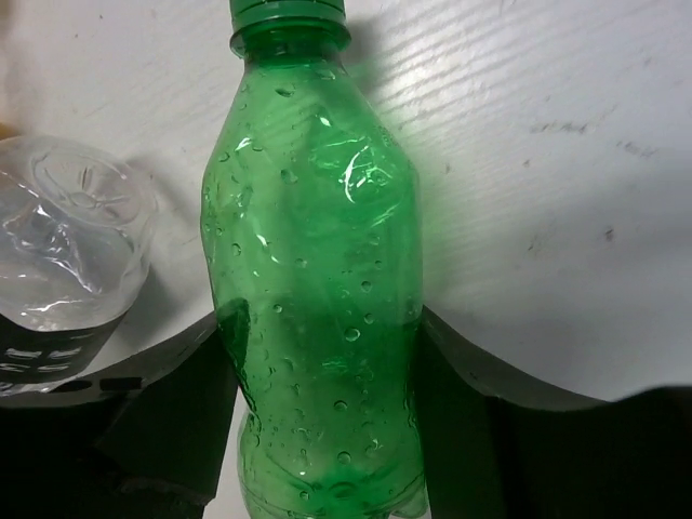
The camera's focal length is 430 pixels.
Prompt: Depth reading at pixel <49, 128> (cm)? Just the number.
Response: 17.8

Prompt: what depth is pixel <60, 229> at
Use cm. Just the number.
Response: 12.7

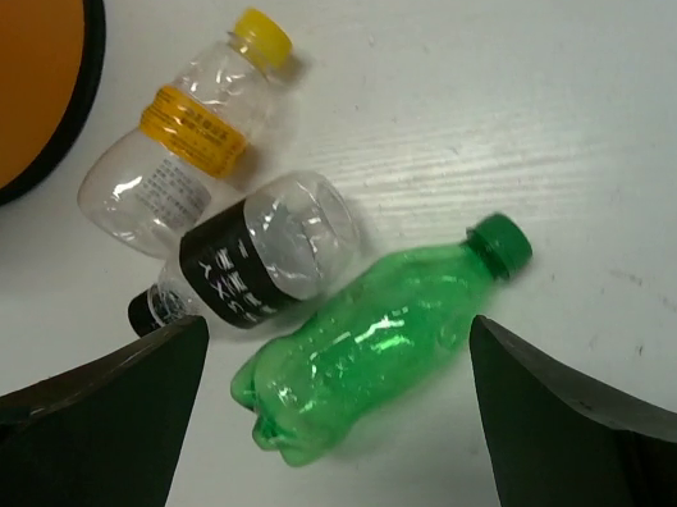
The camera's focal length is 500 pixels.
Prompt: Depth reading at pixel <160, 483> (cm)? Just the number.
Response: 11.8

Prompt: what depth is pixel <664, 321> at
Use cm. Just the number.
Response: 23.4

